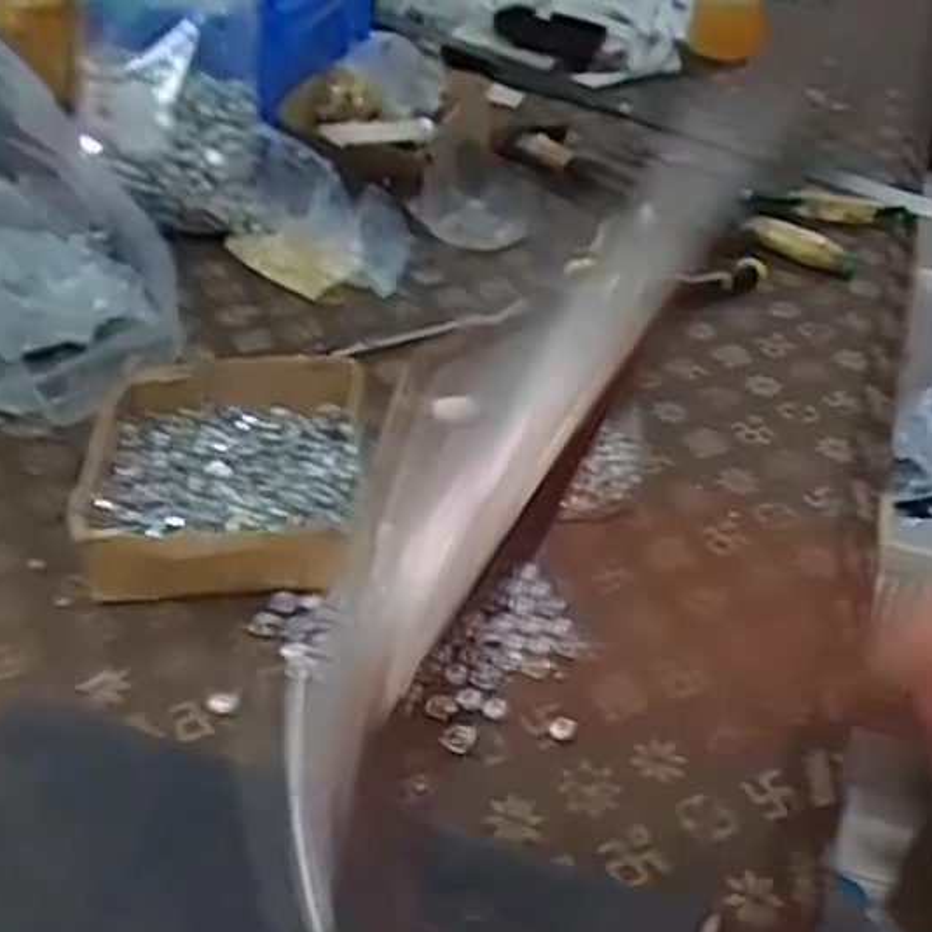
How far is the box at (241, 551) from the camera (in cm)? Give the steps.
Edges: (67, 531), (342, 531)
True size ≈ 13.5 cm
Size in the image = 342 − 67 = 275 px
Focal length ≈ 1080 px
Distance = focal length × true size ÷ size in the image = 1080 × 13.5 ÷ 275 = 53.0 cm
